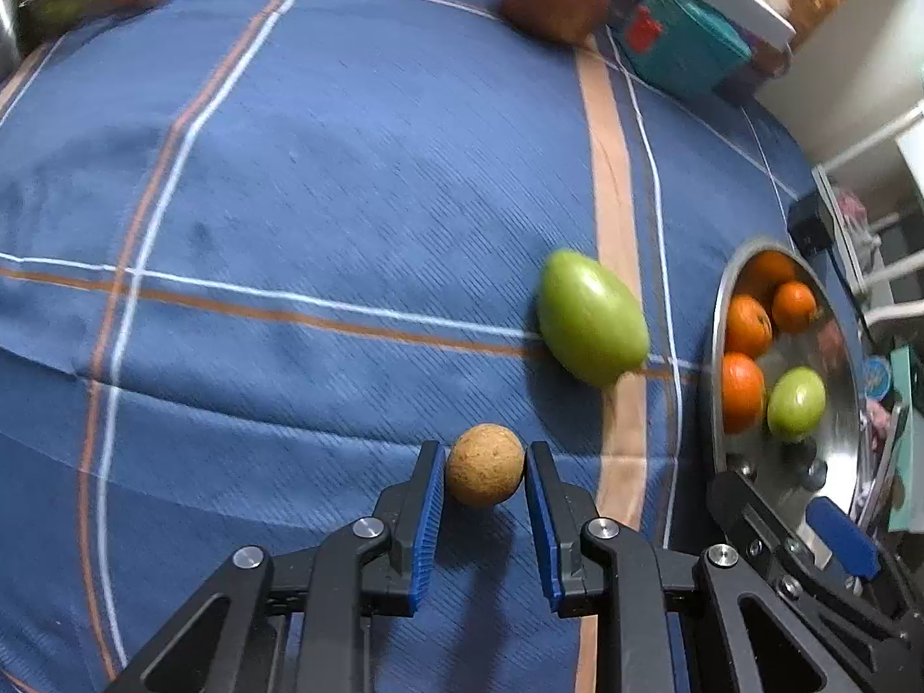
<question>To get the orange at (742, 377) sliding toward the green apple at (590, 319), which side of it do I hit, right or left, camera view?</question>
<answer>Right.</answer>
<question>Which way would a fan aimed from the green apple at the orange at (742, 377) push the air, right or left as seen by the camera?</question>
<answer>Right.</answer>
